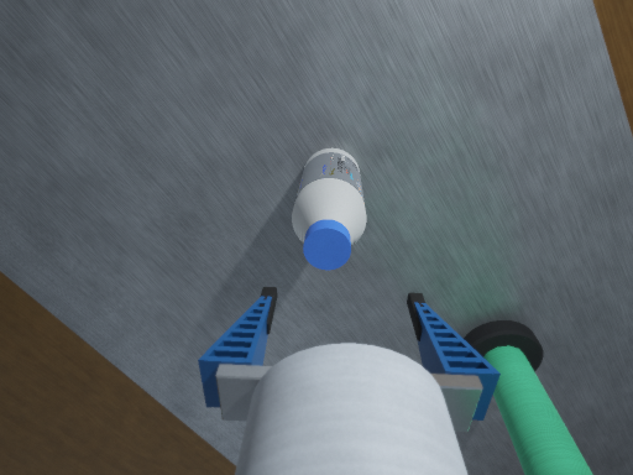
Along the camera's viewing axis, the bottle at [329, 208] is 9.6 in out.
Of the two, pixel [4, 401] and pixel [255, 92], the one nearest the camera is pixel [255, 92].
From the look of it, pixel [126, 304] is 17.6 in from the camera.
Between pixel [31, 375] and pixel [267, 244], the object deeper in the scene is pixel [31, 375].
The image puts pixel [262, 220] at a depth of 15.1 in.
